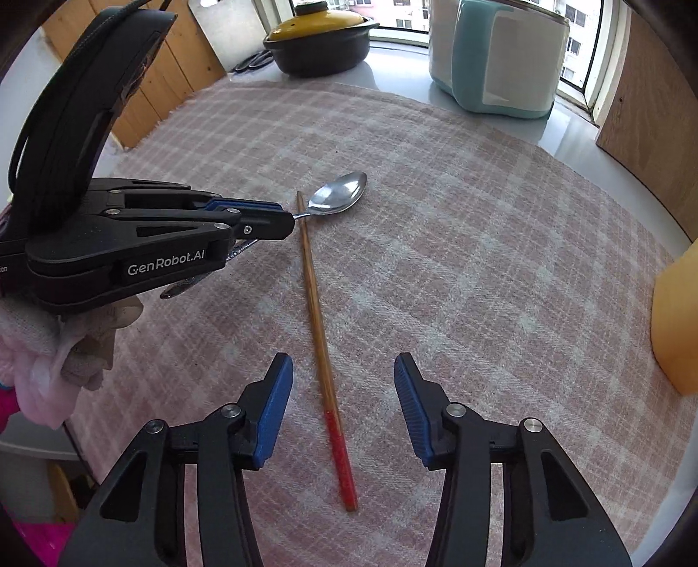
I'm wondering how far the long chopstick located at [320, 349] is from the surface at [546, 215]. 19.5cm.
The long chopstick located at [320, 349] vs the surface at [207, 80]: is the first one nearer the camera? Yes.
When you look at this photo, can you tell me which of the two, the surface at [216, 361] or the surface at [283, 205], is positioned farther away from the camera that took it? The surface at [283, 205].
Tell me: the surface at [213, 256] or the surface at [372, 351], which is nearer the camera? The surface at [213, 256].
